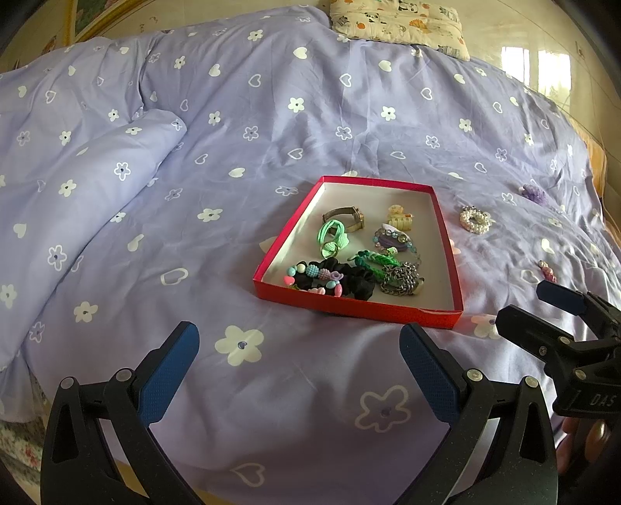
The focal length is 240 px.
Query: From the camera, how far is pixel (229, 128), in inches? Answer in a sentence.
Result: Looking through the camera, pixel (229, 128) is about 22 inches away.
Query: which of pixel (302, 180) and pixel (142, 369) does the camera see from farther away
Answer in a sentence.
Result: Checking pixel (302, 180) against pixel (142, 369), the farther from the camera turns out to be pixel (302, 180).
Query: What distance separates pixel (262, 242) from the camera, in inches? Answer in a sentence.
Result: From the lens, pixel (262, 242) is about 13 inches away.
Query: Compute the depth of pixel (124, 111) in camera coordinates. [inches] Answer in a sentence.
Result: The distance between the lens and pixel (124, 111) is 21 inches.
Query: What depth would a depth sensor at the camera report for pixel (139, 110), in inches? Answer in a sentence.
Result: The distance between the camera and pixel (139, 110) comes out to 22 inches.
